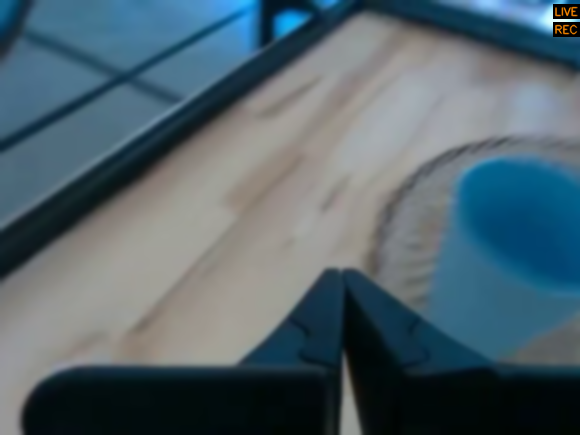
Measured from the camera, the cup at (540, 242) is 19.2 centimeters away.
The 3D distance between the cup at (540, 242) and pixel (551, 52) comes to 41.6 centimeters.
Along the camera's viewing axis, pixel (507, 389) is 3.4 centimeters out.
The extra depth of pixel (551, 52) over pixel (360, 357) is 39.8 centimeters.
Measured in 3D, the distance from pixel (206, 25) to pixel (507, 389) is 276.3 centimeters.
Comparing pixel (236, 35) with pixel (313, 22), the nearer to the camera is pixel (313, 22).
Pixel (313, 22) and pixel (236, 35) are 210.4 centimeters apart.
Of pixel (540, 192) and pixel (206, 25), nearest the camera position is pixel (540, 192).
